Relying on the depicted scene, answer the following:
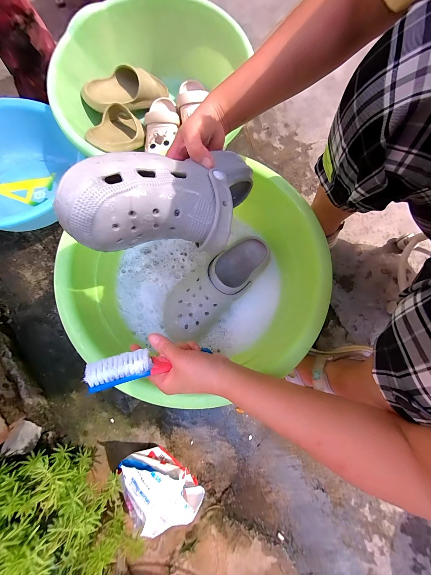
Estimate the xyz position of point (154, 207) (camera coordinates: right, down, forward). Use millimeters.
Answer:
(-64, -84, 227)

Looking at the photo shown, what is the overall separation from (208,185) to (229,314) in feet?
0.895

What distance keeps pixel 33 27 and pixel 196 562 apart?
1.147 m

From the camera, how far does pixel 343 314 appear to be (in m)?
0.534

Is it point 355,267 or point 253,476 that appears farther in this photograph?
point 355,267

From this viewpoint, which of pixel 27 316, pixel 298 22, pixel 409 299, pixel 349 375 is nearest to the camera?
pixel 409 299

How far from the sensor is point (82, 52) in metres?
0.541

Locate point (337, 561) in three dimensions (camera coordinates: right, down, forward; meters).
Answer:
(0.230, 0.517, 0.408)

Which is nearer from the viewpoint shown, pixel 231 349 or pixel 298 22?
pixel 298 22

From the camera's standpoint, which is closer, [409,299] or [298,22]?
[409,299]

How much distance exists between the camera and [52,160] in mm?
630

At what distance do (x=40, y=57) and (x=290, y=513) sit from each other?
3.771 ft

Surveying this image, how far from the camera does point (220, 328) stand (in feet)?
1.493

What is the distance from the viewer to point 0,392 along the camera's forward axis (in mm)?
375

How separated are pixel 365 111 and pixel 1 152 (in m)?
0.832

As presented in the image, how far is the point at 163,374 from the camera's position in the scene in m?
0.280

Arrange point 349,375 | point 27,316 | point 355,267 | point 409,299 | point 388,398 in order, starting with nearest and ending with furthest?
point 409,299 < point 388,398 < point 349,375 < point 27,316 < point 355,267

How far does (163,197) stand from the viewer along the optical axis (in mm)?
229

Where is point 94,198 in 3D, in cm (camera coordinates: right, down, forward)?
(-10.8, -7.9, 19.3)

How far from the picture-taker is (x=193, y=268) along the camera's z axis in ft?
1.568

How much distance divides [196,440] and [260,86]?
60.7cm

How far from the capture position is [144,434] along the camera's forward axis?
1.462 ft

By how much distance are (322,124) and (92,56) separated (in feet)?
2.247
